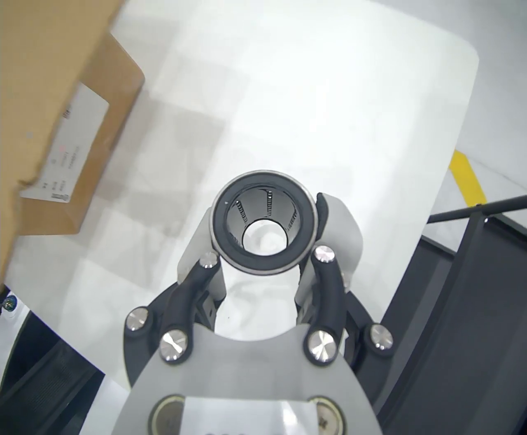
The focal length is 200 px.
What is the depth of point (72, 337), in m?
0.24
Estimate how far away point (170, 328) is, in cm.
6.3
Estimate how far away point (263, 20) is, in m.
0.25
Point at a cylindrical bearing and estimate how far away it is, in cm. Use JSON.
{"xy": [258, 195], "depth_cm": 10.6}
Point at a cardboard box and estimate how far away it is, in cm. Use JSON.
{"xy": [72, 85], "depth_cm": 9.0}
